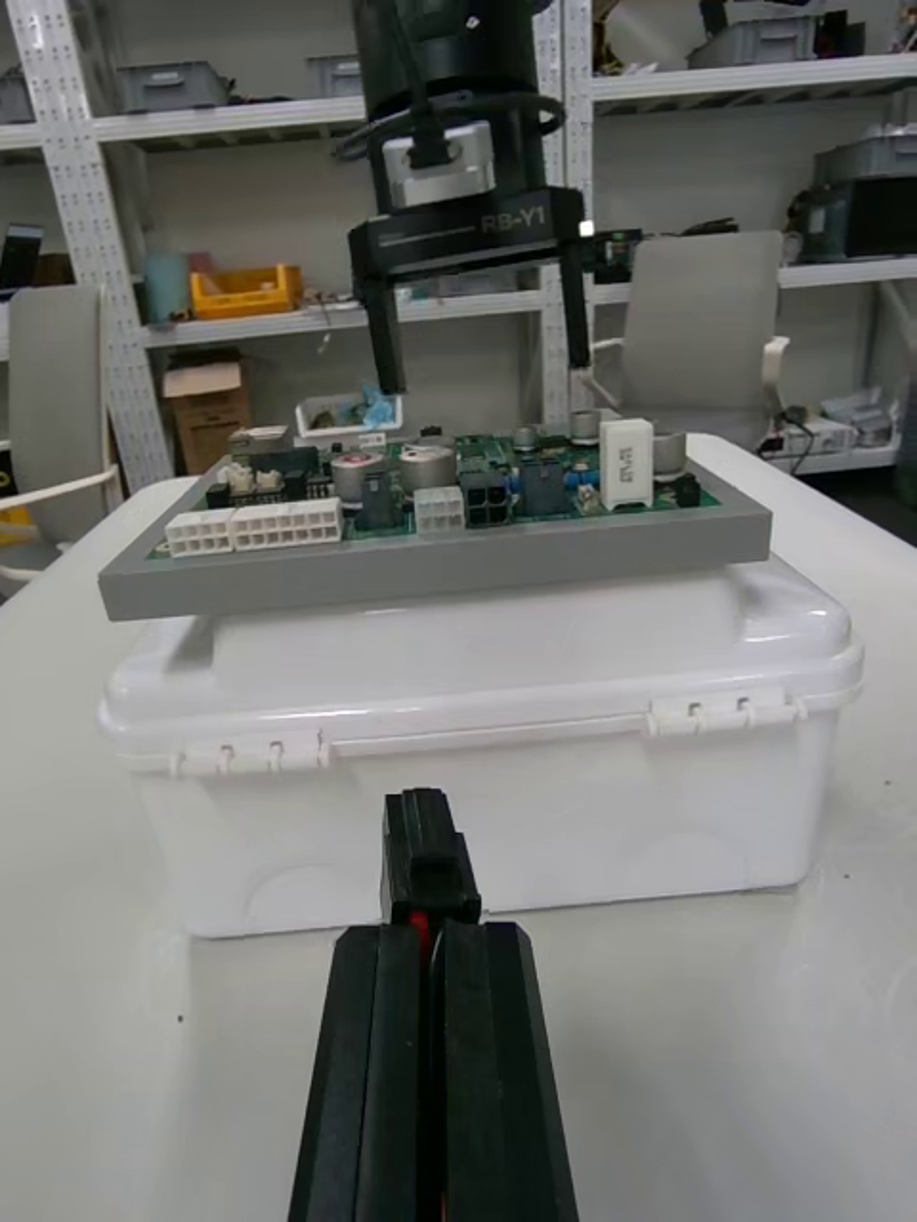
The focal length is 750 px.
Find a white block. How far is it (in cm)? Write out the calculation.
Position in the image: (625, 451)
Edge pixels: (626, 421), (626, 505)
Apparent size = 505 - 421 = 84 px
True size: about 2.4 cm
Depth = focal length * true size / apparent size = 750 * 2.4 / 84 = 21.4 cm
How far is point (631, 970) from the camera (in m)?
0.243
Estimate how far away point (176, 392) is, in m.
2.543
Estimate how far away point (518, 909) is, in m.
0.272
